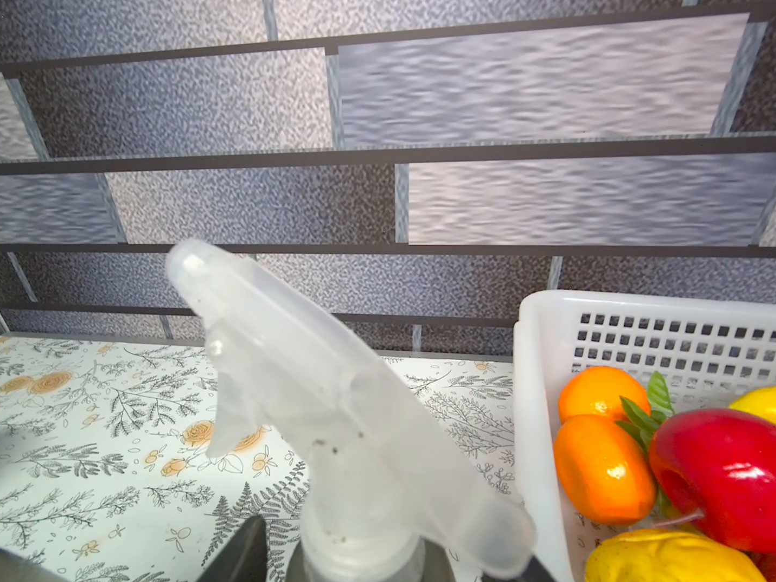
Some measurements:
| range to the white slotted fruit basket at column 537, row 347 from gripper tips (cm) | 18.9 |
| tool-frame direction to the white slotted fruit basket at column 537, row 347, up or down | down |
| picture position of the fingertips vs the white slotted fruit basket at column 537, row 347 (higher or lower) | lower |
